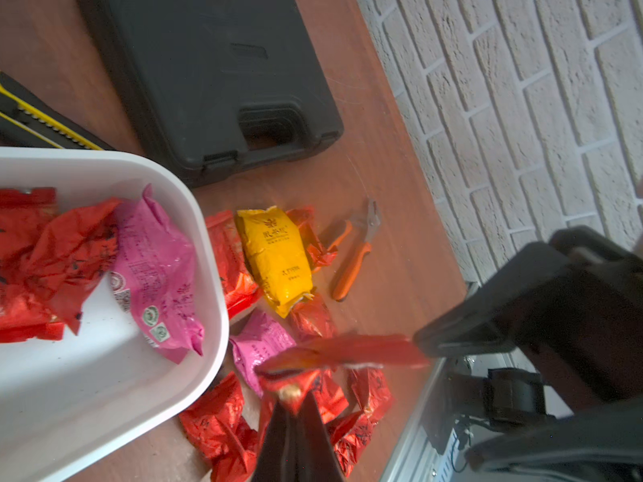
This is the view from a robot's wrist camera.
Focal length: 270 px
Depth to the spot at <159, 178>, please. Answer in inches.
7.2in

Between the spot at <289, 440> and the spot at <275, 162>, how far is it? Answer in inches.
10.6in

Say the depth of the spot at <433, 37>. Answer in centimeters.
58.2cm

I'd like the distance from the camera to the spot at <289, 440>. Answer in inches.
2.7in

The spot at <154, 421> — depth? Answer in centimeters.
15.0cm

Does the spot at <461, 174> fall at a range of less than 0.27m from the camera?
No

